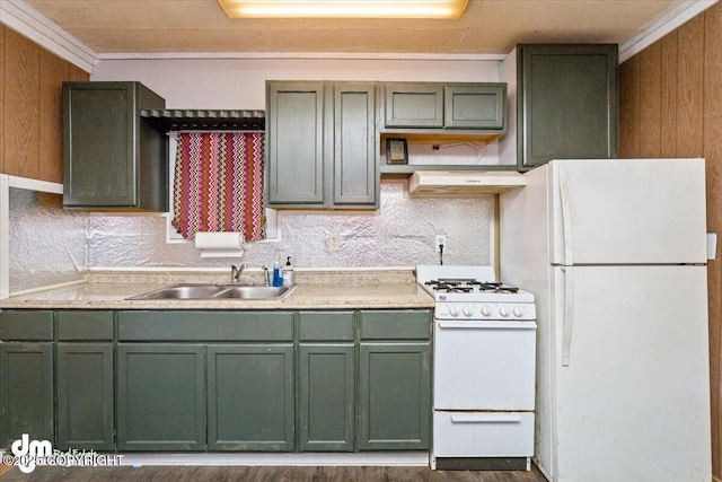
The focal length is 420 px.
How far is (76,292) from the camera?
2445mm

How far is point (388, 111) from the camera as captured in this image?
255cm

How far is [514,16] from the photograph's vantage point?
2.35m

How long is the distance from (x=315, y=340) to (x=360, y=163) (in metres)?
1.08

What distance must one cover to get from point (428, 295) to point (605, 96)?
5.20 ft

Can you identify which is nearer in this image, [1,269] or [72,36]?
[1,269]

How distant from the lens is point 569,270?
1.98 meters

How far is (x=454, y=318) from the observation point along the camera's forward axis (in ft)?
7.10

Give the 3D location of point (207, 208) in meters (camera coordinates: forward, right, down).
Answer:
(2.88, -1.05, -0.22)

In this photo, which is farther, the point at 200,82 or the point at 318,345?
the point at 200,82

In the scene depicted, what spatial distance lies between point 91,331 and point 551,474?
242 cm

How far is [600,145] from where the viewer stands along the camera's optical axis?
2496 millimetres

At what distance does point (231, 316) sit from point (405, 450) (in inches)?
45.7

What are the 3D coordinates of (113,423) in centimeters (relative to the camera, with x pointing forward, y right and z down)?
(219, -129, 95)

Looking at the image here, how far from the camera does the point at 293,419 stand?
2.21 metres

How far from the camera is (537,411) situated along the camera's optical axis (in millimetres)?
2215

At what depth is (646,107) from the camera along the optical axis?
2.46 meters

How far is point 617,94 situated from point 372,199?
157cm

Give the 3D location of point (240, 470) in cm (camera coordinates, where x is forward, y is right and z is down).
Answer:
(223, -64, 121)

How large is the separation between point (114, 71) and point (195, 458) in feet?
8.31

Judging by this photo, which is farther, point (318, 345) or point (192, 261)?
point (192, 261)
